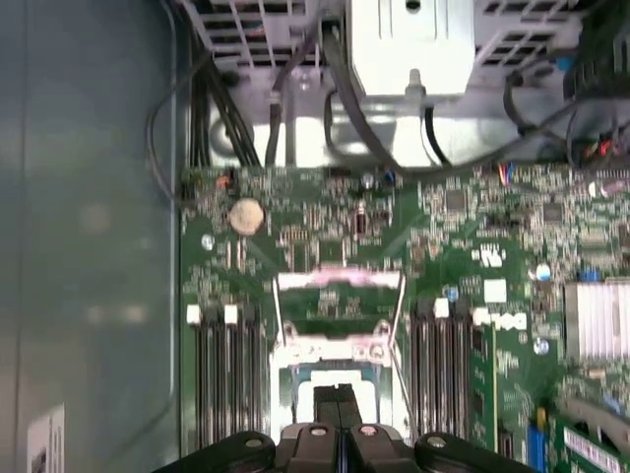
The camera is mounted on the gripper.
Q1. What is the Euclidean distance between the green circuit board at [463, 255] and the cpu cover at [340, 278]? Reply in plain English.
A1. About 74 mm apart.

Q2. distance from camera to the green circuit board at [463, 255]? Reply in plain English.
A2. Depth: 229 mm.

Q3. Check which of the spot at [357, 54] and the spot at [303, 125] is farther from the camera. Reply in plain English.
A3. The spot at [303, 125] is the farther one.

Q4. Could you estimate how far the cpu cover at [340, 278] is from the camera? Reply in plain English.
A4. Roughly 228 mm.

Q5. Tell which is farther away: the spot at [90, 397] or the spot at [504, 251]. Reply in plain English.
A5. The spot at [504, 251] is further.

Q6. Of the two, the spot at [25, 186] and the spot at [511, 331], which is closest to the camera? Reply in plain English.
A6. the spot at [25, 186]

